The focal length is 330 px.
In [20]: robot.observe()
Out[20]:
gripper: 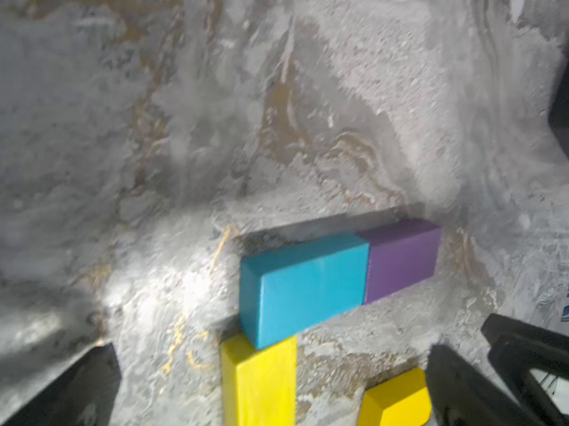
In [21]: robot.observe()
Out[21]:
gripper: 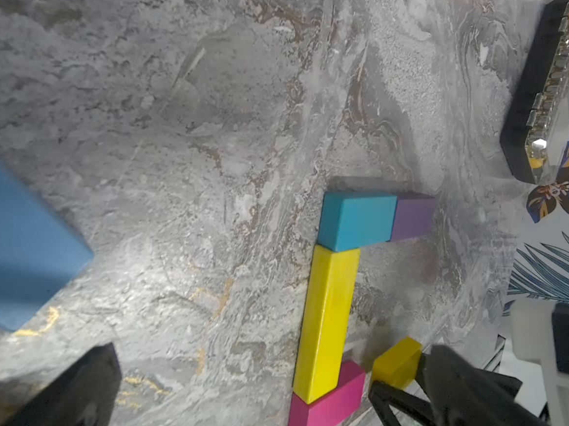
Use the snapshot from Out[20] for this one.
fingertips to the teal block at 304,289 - 1.5 inches
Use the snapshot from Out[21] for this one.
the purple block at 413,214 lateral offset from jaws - 4.1 inches to the right
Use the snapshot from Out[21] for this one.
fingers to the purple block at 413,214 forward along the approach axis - 5.5 inches
